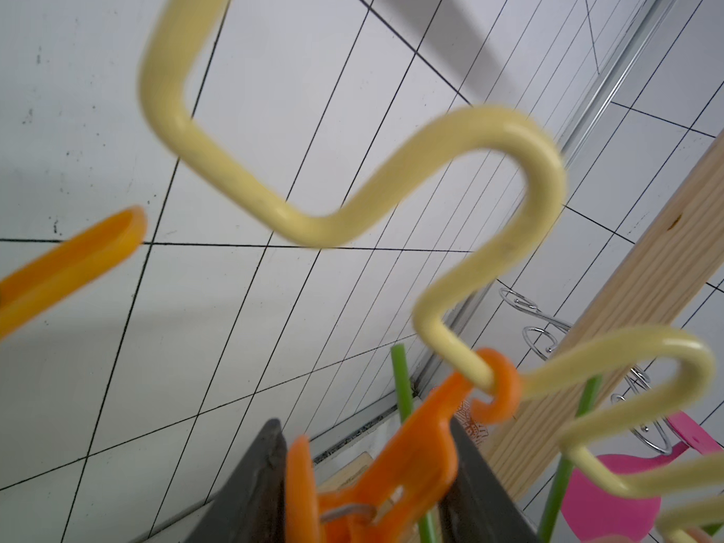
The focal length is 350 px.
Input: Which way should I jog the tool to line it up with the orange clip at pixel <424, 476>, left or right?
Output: Right, judging by the image.
